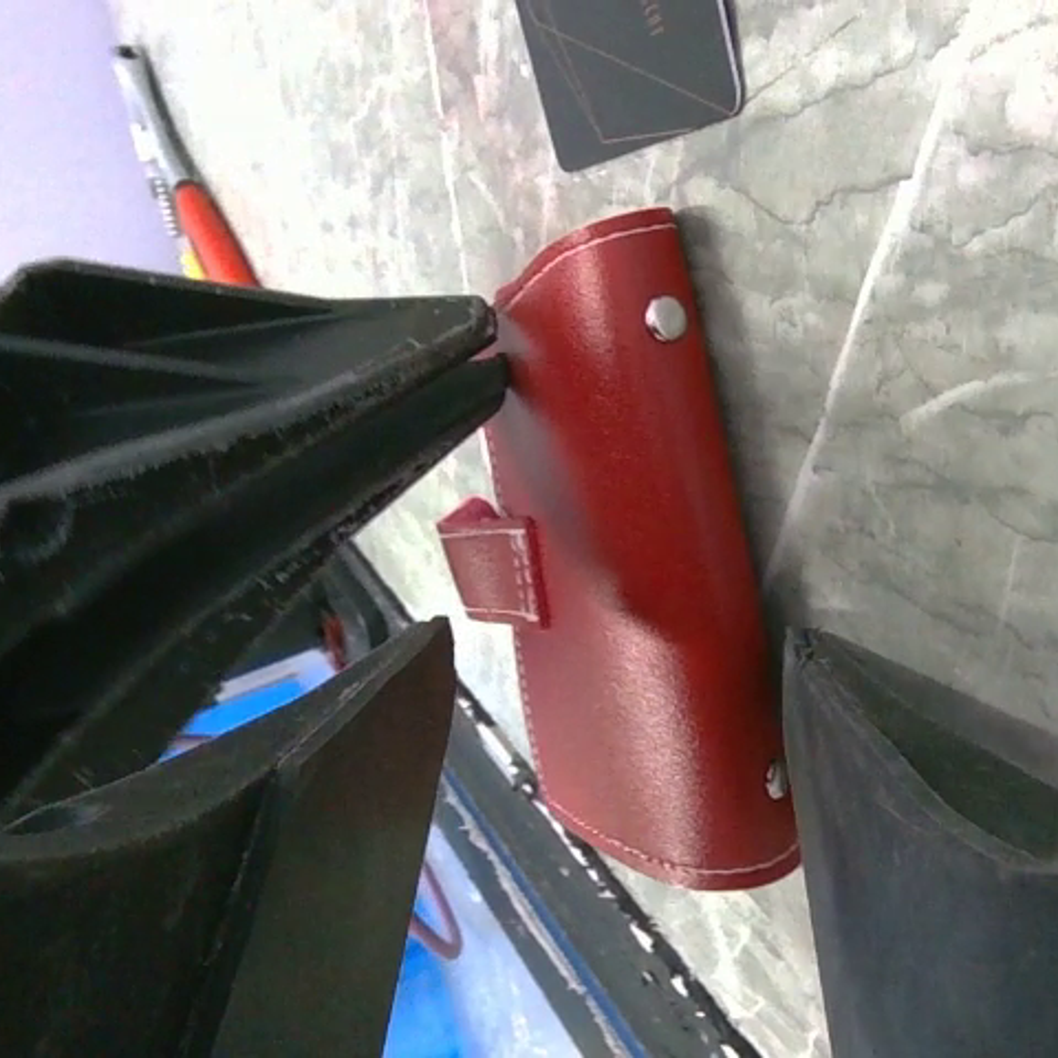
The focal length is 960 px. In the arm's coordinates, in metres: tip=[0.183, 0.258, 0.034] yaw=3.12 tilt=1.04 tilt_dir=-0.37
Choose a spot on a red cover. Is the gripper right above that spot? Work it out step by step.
Red cover: pixel (611, 560)
Spot straight below the gripper: (662, 626)
Offset right in the image ≈ -0.011 m
Offset up in the image ≈ 0.008 m
Image right, in the arm's axes = (cos(yaw), sin(yaw)) = (cos(3.12), sin(3.12)) = (-1.000, 0.022)
Image up, in the arm's axes = (-sin(yaw), cos(yaw)) = (-0.022, -1.000)
Move = offset right * image right + offset up * image up = -0.011 * (-1.000, 0.022) + 0.008 * (-0.022, -1.000) = (0.011, -0.008) m
New position = tip + move = (0.183, 0.258) + (0.011, -0.008) = (0.194, 0.250) m
Length of the move = sqrt(0.011^2 + (-0.008)^2) = 0.014 m
Lined up (within 0.02 m)? 0.014 < 0.02, so yes
